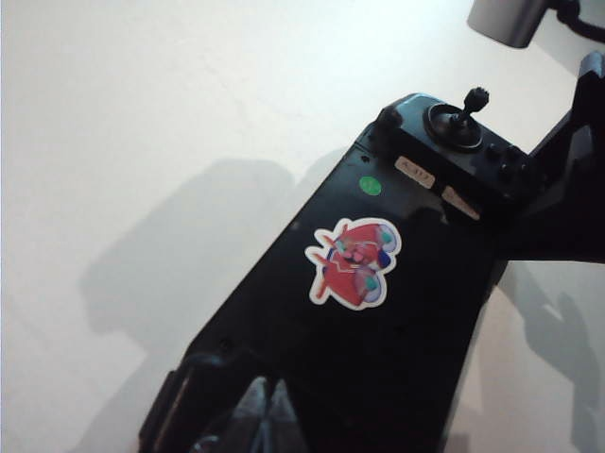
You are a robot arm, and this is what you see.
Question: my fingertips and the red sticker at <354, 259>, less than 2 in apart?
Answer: Nope.

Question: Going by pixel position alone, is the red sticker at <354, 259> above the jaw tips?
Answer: Yep.

